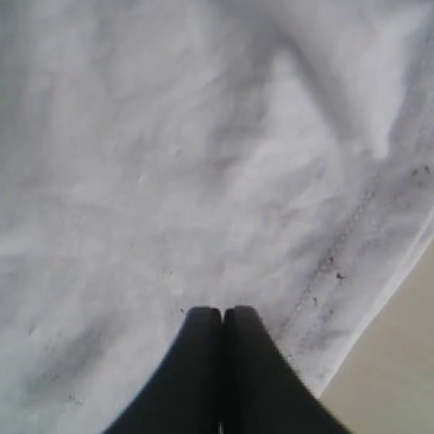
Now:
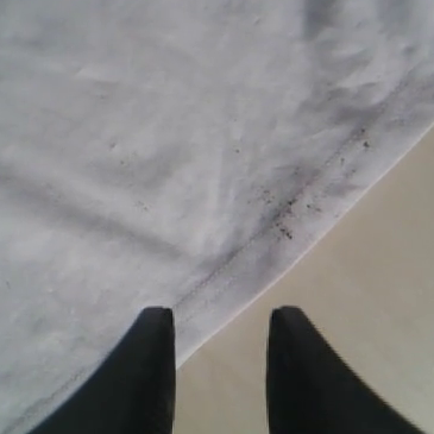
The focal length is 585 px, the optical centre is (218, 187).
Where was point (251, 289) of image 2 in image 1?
out of view
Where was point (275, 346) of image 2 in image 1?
on the gripper
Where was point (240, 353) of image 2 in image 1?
out of view
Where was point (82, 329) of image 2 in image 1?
out of view
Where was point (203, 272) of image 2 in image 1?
out of view
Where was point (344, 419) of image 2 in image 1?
on the gripper
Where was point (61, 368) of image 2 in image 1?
out of view
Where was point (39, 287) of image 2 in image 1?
out of view
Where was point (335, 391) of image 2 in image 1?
on the gripper
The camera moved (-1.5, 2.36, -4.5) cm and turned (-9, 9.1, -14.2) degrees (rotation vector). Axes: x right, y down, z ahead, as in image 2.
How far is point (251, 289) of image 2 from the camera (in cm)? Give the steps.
Same point in image 1: out of view, so can't triangulate
Depth by eye ≈ 24.6 cm
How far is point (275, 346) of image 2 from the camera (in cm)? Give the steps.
Same point in image 1: it moves with the camera, so can't triangulate
Depth by eye ≈ 10.6 cm
